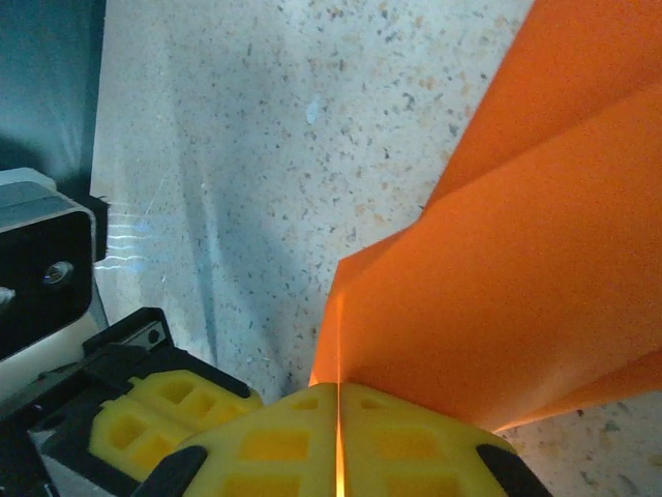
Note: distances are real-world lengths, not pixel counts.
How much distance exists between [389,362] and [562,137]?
0.050m

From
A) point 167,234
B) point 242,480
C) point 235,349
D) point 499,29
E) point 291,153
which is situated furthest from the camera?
point 167,234

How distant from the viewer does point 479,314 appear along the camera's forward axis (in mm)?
67

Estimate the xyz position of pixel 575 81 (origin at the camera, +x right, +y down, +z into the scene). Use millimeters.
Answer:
(42, -29, 69)

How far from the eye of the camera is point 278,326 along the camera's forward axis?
163 mm

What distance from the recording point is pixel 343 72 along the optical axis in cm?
13.3

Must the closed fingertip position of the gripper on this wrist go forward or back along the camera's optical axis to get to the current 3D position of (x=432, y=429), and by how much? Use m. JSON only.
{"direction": "back", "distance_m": 0.024}

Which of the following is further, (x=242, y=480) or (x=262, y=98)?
(x=262, y=98)

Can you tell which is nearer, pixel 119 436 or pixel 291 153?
pixel 119 436

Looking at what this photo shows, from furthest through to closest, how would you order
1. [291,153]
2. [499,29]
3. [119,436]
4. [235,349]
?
1. [235,349]
2. [291,153]
3. [119,436]
4. [499,29]

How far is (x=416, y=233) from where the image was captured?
79mm

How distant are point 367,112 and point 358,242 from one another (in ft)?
0.132

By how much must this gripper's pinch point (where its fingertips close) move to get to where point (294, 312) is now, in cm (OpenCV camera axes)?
(-1.6, -1.2, 6.2)

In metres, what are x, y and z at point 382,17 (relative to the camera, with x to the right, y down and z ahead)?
(0.015, -0.070, 0.119)

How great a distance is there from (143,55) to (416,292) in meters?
0.352

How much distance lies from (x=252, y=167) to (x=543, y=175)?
140 mm

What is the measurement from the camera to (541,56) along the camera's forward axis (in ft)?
0.247

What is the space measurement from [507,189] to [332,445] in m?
0.051

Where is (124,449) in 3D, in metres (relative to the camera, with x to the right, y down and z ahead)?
(-0.059, 0.056, 0.113)

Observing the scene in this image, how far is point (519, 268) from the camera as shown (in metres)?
0.063

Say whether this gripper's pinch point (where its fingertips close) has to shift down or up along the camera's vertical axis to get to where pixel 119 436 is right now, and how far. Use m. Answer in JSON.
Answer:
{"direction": "down", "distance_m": 0.019}

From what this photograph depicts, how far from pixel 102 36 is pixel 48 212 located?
51.6cm

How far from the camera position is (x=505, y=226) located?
6.6 cm

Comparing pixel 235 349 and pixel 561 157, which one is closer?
pixel 561 157

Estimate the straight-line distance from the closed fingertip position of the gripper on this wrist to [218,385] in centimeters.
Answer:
6.3

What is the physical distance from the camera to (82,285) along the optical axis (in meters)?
0.131

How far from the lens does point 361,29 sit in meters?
0.126
